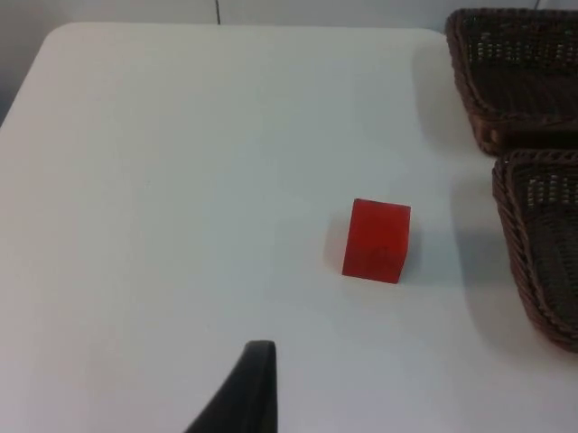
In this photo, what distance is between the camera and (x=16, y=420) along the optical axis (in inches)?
15.71

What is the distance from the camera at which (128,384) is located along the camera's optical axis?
41.8 cm

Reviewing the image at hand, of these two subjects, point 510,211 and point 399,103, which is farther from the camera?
point 399,103

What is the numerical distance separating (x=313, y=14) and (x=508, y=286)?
0.42 metres

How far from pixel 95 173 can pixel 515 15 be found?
47.6 centimetres

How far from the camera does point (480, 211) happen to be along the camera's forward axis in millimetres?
528

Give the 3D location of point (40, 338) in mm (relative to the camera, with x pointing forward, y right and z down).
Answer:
(439, -198, 88)

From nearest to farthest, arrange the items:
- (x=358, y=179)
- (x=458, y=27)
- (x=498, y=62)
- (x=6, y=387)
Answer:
(x=6, y=387) → (x=358, y=179) → (x=458, y=27) → (x=498, y=62)

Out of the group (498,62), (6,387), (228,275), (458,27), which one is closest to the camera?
(6,387)

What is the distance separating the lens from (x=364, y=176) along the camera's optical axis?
55.5 centimetres

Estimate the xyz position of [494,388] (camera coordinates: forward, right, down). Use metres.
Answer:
(0.421, 0.152, 0.122)

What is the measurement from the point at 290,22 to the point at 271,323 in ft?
1.40

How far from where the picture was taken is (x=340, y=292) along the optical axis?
471mm

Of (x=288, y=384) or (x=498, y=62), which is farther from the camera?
(x=498, y=62)

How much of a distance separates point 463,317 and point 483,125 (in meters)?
0.18

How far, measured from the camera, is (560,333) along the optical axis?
1.258ft

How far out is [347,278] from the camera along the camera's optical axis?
480 millimetres

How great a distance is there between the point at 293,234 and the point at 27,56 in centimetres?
48.7

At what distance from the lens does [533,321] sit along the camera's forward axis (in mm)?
393

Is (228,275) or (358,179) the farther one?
(358,179)

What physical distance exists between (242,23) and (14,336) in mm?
468

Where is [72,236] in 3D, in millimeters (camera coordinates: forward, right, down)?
(501, -198, 9)

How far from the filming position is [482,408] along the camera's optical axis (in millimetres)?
412
